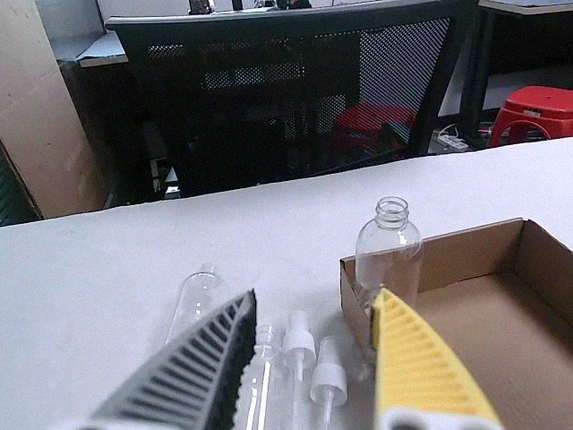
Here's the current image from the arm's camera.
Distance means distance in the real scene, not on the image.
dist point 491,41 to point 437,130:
52 cm.
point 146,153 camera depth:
191 cm.
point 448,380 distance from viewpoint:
9 cm.
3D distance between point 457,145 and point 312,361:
208 cm.
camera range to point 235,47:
50 cm.
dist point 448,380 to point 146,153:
198 cm.
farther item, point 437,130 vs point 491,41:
Point 437,130.
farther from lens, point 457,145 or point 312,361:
Point 457,145.
